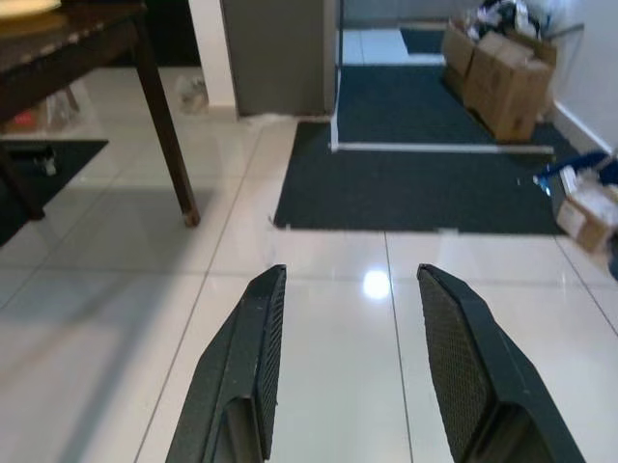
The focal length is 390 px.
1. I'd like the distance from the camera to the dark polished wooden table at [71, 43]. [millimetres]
711
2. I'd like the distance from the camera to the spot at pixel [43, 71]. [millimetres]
659
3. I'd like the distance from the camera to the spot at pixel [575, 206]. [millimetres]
1147
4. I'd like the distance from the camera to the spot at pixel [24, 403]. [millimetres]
842
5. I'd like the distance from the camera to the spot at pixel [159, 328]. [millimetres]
973
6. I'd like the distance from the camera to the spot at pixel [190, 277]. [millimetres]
1110
